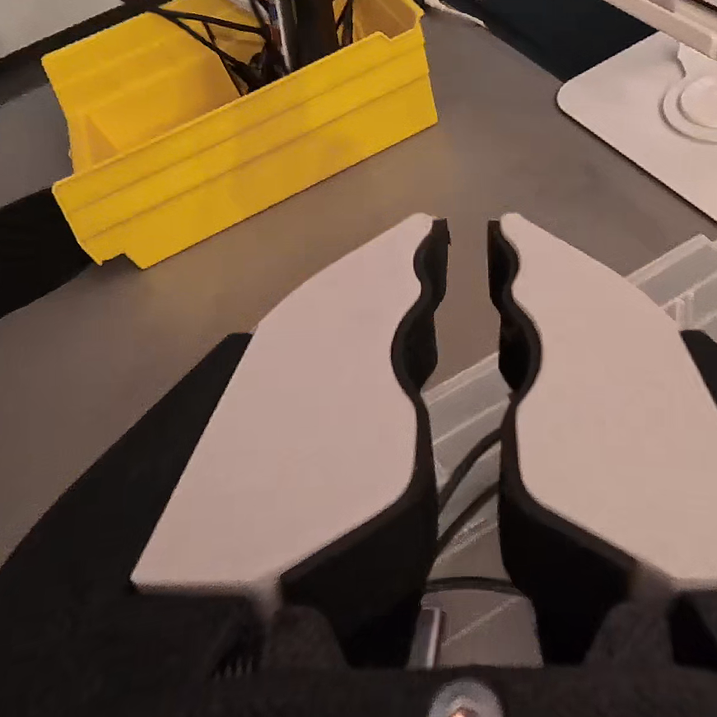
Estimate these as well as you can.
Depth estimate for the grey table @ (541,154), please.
About 47.3 cm.
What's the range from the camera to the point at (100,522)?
About 7.9 cm.
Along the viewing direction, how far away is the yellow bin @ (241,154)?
About 49.3 cm.
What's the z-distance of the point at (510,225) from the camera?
About 11.7 cm.
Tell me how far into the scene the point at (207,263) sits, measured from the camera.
About 53.0 cm.
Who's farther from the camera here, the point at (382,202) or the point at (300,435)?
The point at (382,202).
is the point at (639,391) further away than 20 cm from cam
Nope.
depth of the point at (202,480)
About 8.1 cm.
